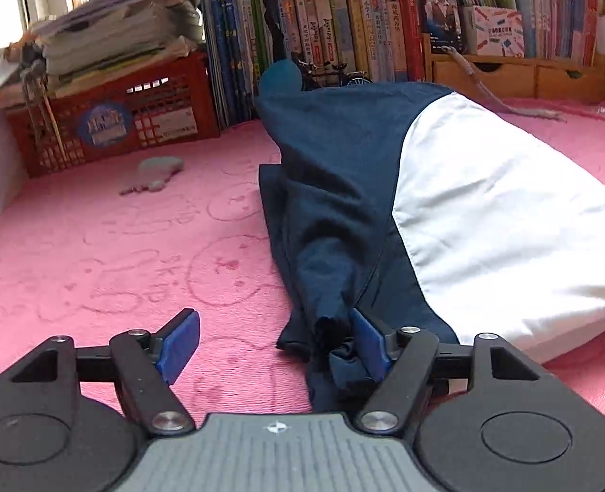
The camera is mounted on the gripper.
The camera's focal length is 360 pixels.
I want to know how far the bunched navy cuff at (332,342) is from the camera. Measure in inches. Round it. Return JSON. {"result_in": 6}
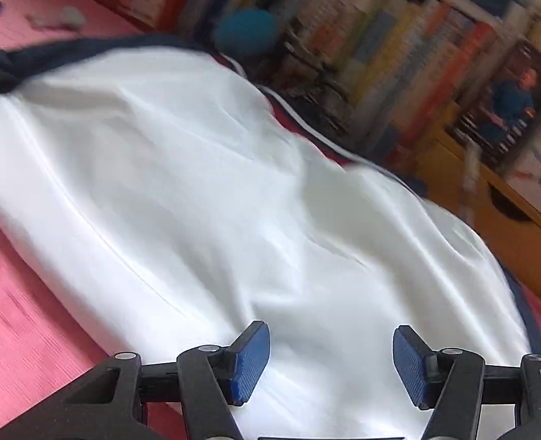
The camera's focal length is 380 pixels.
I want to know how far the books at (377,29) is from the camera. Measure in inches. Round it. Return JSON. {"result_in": 17}
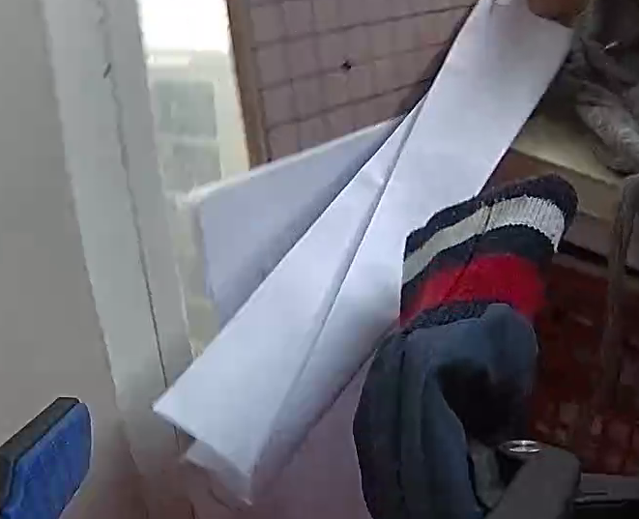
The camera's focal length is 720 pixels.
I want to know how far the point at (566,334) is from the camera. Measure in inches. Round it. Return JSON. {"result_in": 14}
